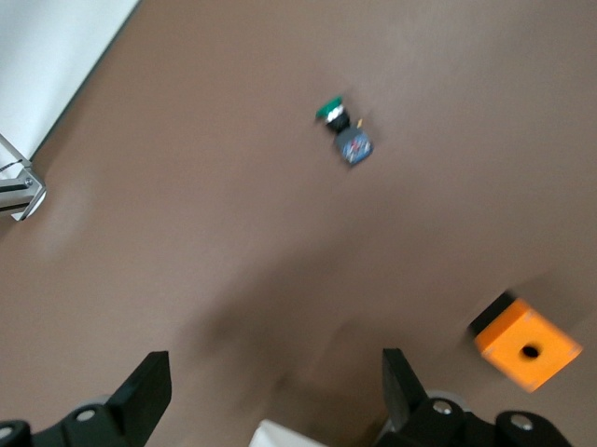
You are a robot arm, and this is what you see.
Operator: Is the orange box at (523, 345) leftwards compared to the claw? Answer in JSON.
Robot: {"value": false}
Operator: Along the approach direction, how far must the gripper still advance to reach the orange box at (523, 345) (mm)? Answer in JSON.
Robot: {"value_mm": 243}
